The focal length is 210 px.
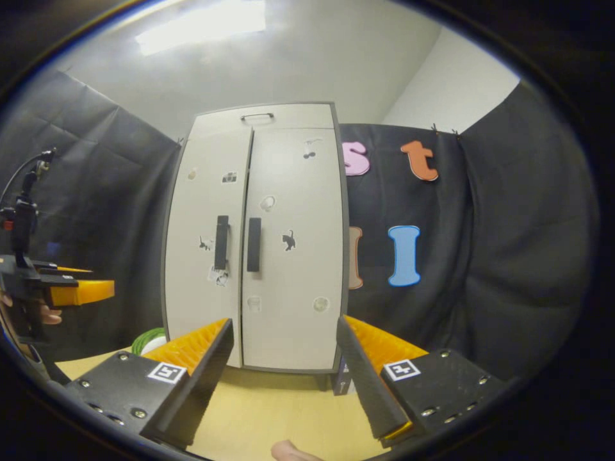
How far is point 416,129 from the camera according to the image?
104.1 centimetres

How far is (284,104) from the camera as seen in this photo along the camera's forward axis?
62.4 cm

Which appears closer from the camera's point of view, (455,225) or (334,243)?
(334,243)

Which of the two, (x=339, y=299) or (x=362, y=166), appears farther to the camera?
(x=362, y=166)

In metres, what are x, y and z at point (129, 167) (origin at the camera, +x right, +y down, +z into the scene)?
(-1.033, -0.443, 0.821)

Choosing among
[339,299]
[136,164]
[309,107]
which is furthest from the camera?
[136,164]

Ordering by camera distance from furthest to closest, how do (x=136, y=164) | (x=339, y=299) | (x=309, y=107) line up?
(x=136, y=164), (x=309, y=107), (x=339, y=299)

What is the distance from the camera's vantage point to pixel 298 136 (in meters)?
0.589

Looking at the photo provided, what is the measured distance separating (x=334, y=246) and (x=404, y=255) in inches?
21.86

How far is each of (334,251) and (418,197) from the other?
710mm

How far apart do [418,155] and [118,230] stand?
1736 mm

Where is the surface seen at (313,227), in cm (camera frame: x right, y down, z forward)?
(1.6, -0.9, 53.3)

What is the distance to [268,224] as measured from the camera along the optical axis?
535 mm

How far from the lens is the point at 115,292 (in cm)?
66.5

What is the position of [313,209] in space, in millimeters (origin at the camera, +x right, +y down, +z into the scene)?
(17, -63, 541)

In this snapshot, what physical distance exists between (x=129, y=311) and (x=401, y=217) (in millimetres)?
1539

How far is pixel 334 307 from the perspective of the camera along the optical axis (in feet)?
1.618

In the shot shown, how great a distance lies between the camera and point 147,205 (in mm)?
940

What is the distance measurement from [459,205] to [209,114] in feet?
4.251

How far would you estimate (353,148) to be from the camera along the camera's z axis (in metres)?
1.049

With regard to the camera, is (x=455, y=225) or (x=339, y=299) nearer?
(x=339, y=299)

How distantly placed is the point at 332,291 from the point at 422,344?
84.6 cm

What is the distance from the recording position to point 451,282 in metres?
0.854
